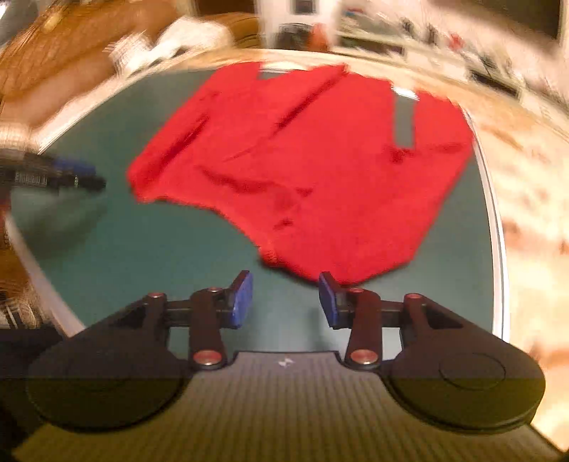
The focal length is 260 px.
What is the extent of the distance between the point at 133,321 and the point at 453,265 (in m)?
0.22

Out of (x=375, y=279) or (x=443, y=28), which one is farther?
(x=443, y=28)

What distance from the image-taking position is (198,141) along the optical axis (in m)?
0.30

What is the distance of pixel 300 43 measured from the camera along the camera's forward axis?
1.81m

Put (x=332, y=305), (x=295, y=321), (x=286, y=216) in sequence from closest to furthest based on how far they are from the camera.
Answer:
(x=332, y=305)
(x=295, y=321)
(x=286, y=216)

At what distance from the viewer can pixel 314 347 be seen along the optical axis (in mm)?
152

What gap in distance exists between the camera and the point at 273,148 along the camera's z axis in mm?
284

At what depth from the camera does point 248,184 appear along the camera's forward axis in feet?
0.78

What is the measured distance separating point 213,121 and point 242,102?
0.06m

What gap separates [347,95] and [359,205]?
9.74 inches

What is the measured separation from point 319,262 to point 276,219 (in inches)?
2.11

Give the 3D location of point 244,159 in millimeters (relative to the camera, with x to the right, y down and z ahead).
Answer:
(-42, -61, 272)

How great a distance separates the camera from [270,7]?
174.4 centimetres

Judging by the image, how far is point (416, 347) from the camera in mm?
56

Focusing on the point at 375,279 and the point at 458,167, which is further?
the point at 458,167

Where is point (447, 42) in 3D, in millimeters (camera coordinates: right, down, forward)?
(1167, -1257, 1323)

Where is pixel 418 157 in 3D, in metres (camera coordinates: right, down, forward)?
(0.154, -0.069, 0.275)

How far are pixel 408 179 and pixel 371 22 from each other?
1.89 m

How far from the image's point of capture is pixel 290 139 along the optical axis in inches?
11.72

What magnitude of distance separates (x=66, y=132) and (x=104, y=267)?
16.83 inches

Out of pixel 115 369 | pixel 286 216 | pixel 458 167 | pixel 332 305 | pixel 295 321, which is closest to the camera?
pixel 115 369

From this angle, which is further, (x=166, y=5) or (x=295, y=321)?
(x=166, y=5)

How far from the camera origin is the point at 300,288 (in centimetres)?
18.1
